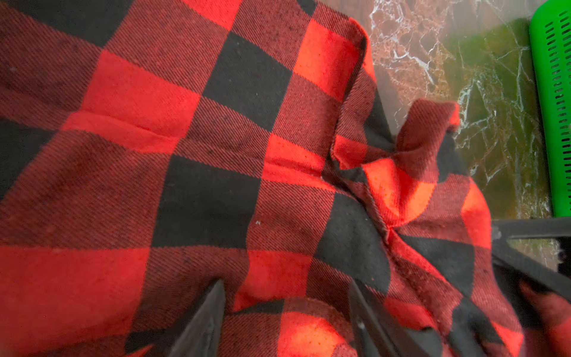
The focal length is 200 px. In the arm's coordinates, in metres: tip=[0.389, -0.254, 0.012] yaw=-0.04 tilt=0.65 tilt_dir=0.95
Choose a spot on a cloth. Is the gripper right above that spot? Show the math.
Cloth: pixel (201, 154)
Where the gripper would land: (281, 291)
Error right in the image ~ -0.036 m
Error up in the image ~ 0.060 m
Image right, in the arm's axes = (cos(yaw), sin(yaw)) = (cos(-0.04), sin(-0.04)) = (0.999, -0.040)
Image up, in the arm's axes = (-sin(yaw), cos(yaw)) = (0.040, 0.999)
Move = error right * image right + error up * image up = -0.036 * (0.999, -0.040) + 0.060 * (0.040, 0.999) = (-0.034, 0.061) m
New position = tip + move = (0.389, -0.254) + (-0.034, 0.061) = (0.355, -0.193) m
Distance to move = sqrt((-0.034)**2 + 0.061**2) = 0.070 m
Lined up (within 0.02 m)? 0.070 >= 0.02, so no
